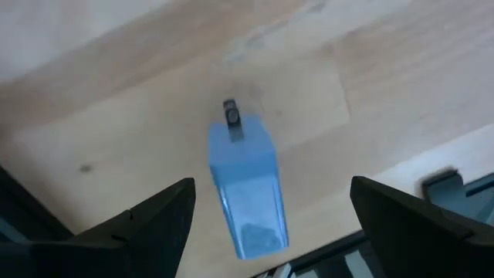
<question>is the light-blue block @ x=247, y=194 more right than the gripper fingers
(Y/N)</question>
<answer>N</answer>
